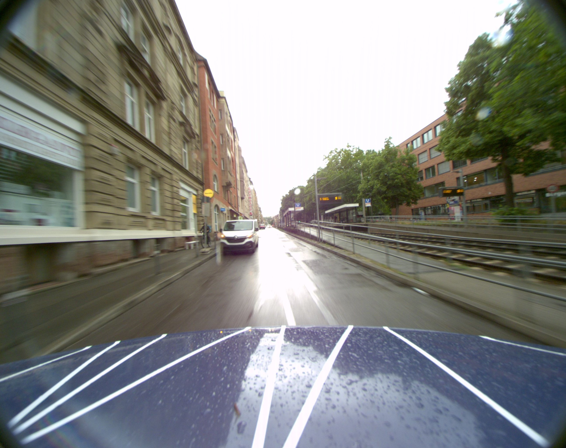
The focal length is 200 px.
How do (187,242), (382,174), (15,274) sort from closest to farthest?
(15,274) → (187,242) → (382,174)

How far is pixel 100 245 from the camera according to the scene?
20.1 ft

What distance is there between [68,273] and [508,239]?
1818 cm

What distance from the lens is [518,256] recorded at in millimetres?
7926

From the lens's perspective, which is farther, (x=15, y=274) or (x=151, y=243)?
(x=151, y=243)

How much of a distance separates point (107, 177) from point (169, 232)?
472cm

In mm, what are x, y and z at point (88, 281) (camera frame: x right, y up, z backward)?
(-5641, -1584, -5732)

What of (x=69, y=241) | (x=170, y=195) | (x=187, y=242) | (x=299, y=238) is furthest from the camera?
(x=299, y=238)

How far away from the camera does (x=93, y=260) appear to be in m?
5.85

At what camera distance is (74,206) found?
578 cm

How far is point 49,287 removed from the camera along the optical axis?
5165mm

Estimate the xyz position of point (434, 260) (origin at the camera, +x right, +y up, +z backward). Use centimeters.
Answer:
(611, -138, -807)

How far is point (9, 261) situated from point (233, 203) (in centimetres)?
2888

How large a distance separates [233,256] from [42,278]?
22.1 ft

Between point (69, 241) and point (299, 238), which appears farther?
point (299, 238)

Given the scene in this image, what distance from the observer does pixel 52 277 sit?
5.20 metres

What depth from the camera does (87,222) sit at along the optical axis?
5.86 meters

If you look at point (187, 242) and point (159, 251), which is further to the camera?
point (187, 242)

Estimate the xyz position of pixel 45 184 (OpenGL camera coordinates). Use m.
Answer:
(-7.24, 1.26, -6.03)

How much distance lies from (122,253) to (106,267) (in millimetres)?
946

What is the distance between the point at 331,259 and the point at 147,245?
319 inches

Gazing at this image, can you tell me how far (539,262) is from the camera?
22.3 feet

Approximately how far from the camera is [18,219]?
4771mm
